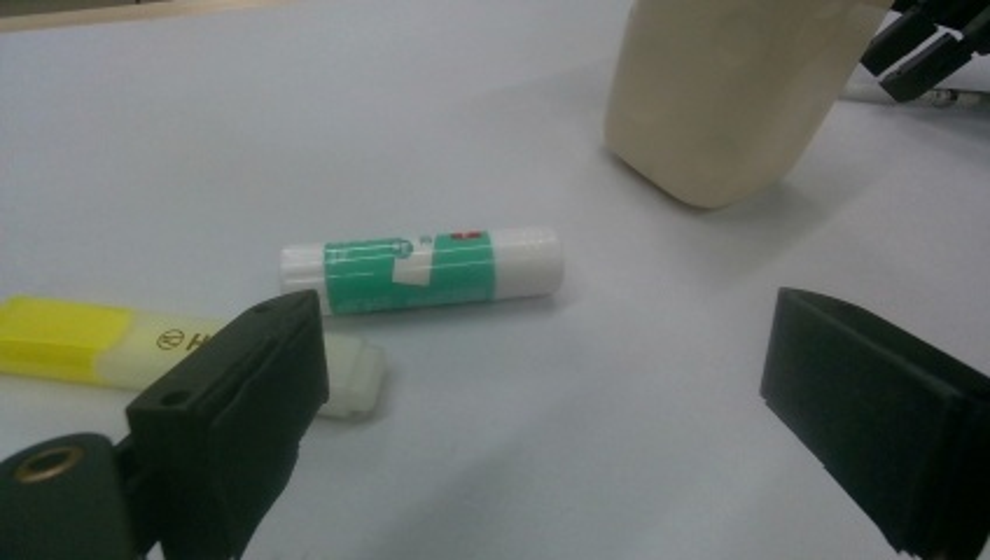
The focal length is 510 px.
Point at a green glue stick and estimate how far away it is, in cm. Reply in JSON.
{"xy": [416, 271], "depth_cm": 17.2}
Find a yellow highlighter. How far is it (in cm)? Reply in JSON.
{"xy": [80, 344], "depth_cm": 15.2}
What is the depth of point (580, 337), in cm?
18.7
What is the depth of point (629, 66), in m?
0.228
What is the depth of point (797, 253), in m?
0.229
